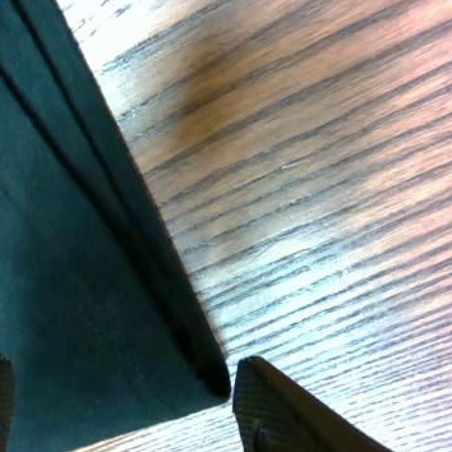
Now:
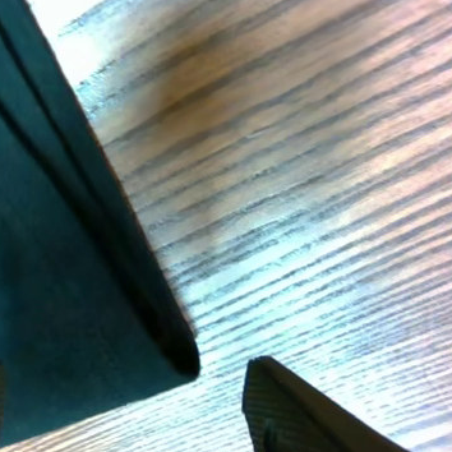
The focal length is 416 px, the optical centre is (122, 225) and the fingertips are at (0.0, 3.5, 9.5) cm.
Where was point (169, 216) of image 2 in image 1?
[203, 241]
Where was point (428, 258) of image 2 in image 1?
out of view
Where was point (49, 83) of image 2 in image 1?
[93, 115]
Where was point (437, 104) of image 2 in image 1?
out of view
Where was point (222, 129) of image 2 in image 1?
[258, 159]
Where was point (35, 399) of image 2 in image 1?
[69, 414]
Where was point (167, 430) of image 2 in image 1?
[194, 450]
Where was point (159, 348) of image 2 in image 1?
[193, 370]
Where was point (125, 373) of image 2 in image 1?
[159, 393]
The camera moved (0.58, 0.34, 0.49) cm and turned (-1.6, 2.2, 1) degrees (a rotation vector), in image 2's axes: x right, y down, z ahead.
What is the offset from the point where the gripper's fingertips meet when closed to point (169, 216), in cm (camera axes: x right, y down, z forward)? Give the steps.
In image 1: (203, 241)
Lens distortion: small
With the camera's turn undone = (203, 241) rotated by (1.6, -2.2, -1) degrees = (187, 228)
Shift in x = 187 - 169 = 18 px
Pixels from centre = 187 - 122 = 65 px
Depth = (focal length · move right - pixels from centre · move ahead) / shift = (416 · 0.58 - 65 · 0.49) / 18 = (241.28 - 31.85) / 18 = 209.43 / 18 = 11.6 cm
Right of the camera = (x - centre x) · depth / focal length = (169 - 122) · 11.6 / 416 = 1.3 cm
Down from the camera = (y - centre y) · depth / focal length = (216 - 225) · 11.6 / 416 = -0.3 cm
From the fingertips = (right, down, depth) - fingertips = (1.3, -0.3, 11.6) - (0.0, 3.5, 9.5) = (1.3, -3.8, 2.1) cm
Between the fingers? no
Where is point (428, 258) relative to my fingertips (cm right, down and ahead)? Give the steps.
In image 1: out of view, so can't triangulate
Estimated depth ≈ 11.0 cm
Right of the camera = (x - centre x) · depth / focal length = (428 - 122) · 11.0 / 416 = 8.1 cm
Down from the camera = (y - centre y) · depth / focal length = (258 - 225) · 11.0 / 416 = 0.9 cm
From the fingertips = (right, down, depth) - fingertips = (8.1, 0.9, 11.0) - (0.0, 3.5, 9.5) = (8.1, -2.6, 1.5) cm
Between the fingers? no
